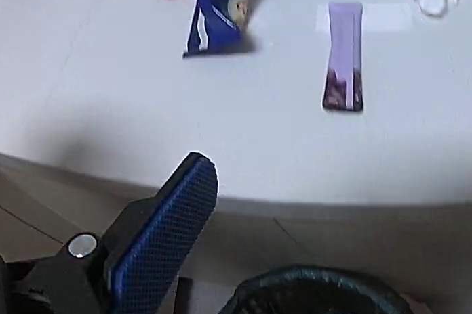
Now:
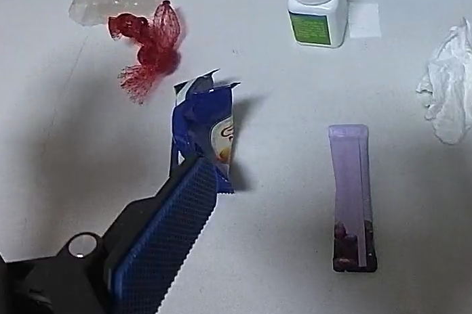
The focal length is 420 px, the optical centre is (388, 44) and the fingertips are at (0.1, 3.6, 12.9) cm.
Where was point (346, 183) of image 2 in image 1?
[340, 43]
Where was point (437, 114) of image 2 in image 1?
out of view
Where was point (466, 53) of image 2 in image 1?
out of view
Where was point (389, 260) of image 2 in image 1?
[375, 107]
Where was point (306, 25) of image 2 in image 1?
out of view
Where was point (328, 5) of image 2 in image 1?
out of view
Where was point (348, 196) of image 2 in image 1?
[341, 52]
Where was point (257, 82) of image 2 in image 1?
out of view
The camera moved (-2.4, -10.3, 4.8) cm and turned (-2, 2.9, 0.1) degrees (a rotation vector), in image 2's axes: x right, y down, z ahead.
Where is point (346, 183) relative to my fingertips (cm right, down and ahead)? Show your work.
Match in image 1: (340, 43)
Lens distortion: small
Without the rotation = (340, 43) rotated by (2, -2.9, -0.1) degrees = (318, 28)
Disparity in y = 28 - 183 = -155 px
Pixels from centre = 28 - 44 = -16 px
Depth = (focal length × move down - pixels from centre × move ahead) / disparity = (420 × (-10.3) - (-16) × 4.8) / (-155) = (-4326 - (-76.8)) / (-155) = -4249.2 / (-155) = 27.4 cm
Right of the camera ≈ -2.9 cm
Down from the camera ≈ 9.5 cm
From the fingertips = (right, down, depth) - fingertips = (-2.9, 9.5, 27.4) - (0.1, 3.6, 12.9) = (-3.0, 5.9, 14.5) cm
Would closing now pinch that exact spot? no
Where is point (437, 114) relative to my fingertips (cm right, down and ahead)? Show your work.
Match in image 1: out of view, so can't triangulate
Depth by eye ≈ 29.5 cm
Right of the camera = (x - centre x) × depth / focal length = (437 - 388) × 29.5 / 420 = 3.4 cm
Down from the camera = (y - centre y) × depth / focal length = (114 - 44) × 29.5 / 420 = 4.9 cm
From the fingertips = (right, down, depth) - fingertips = (3.4, 4.9, 29.5) - (0.1, 3.6, 12.9) = (3.3, 1.3, 16.6) cm
Would closing now pinch that exact spot? no
